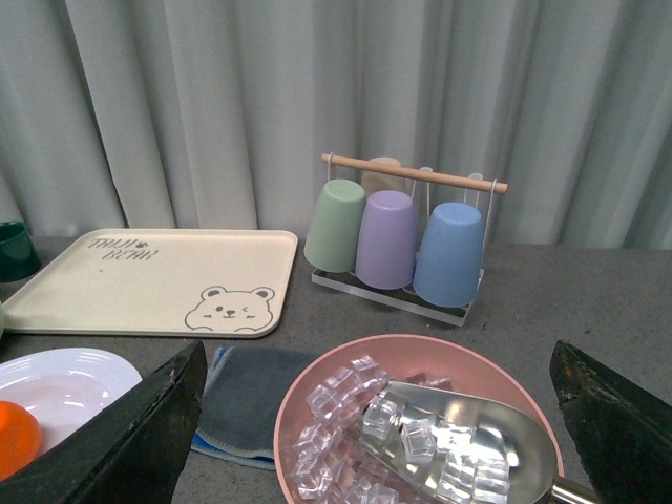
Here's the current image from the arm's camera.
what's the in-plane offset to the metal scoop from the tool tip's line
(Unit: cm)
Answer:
11.4 cm right, then 18.8 cm down
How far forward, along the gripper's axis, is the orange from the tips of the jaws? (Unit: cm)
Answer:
16.2 cm
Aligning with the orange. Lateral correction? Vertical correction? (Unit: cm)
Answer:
28.6 cm left, then 24.1 cm down
